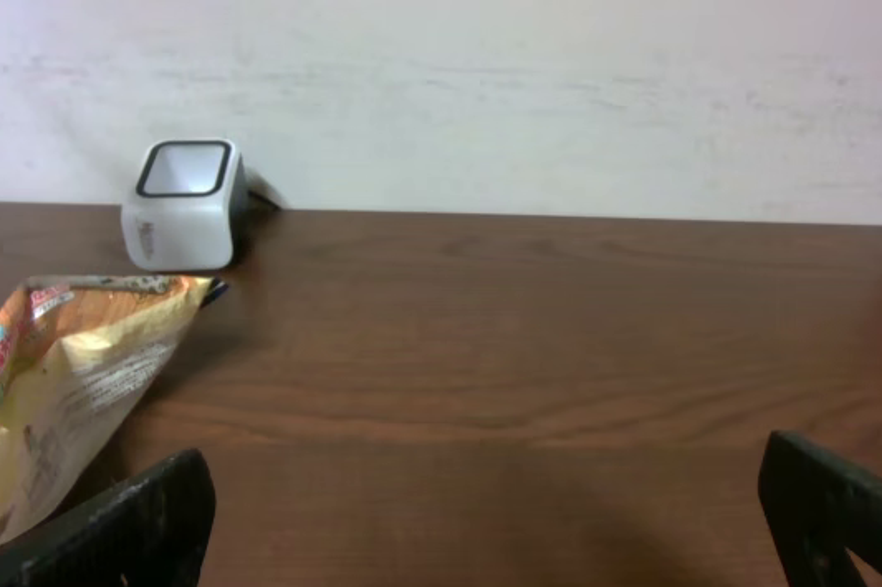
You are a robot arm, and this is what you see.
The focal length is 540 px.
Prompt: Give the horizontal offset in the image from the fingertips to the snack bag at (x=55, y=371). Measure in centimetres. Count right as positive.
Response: -21.0

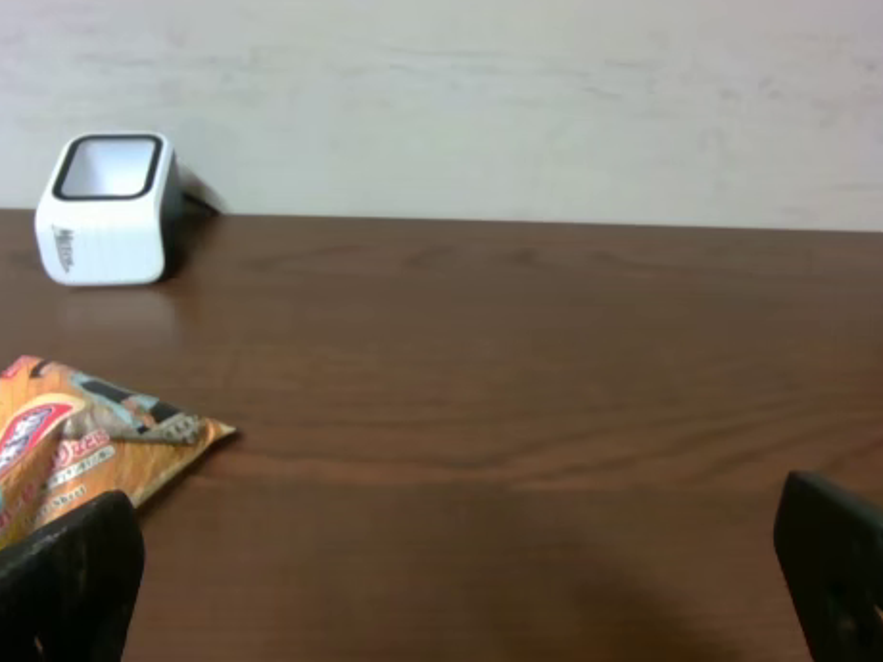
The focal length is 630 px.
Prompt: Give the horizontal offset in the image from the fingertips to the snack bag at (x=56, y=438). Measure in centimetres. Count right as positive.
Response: -17.6

